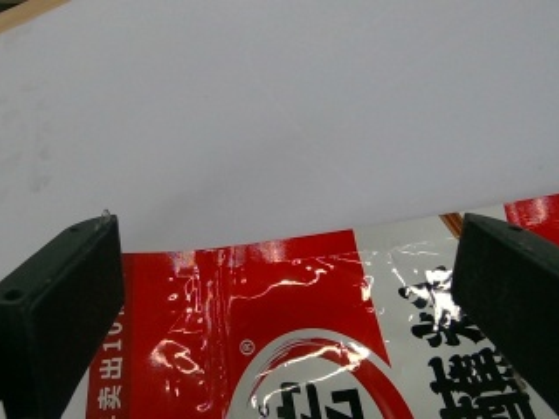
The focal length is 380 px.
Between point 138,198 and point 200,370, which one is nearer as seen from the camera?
point 200,370

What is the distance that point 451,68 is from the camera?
0.220 metres

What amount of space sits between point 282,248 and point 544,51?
190mm

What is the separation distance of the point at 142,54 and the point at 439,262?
226mm

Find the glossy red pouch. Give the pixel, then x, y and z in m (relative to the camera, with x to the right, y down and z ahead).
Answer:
[287,332], at (0.003, 0.045, 0.138)

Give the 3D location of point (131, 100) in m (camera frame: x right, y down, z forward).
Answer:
(-0.092, -0.068, 0.228)

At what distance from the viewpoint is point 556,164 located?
0.593ft

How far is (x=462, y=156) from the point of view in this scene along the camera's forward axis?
18.7 centimetres

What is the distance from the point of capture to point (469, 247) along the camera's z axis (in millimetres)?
94

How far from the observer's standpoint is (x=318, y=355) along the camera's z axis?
13.4cm

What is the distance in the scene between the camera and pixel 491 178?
0.179 metres

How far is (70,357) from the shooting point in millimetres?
68

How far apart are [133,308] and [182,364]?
0.092 feet

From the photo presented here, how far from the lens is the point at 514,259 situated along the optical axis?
0.080 m

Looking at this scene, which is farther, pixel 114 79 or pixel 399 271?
pixel 114 79

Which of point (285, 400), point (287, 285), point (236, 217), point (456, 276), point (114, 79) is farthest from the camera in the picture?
point (114, 79)

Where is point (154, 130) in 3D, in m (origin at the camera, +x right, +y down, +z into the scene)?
(-0.072, -0.046, 0.212)

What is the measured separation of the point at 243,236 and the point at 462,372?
0.316ft
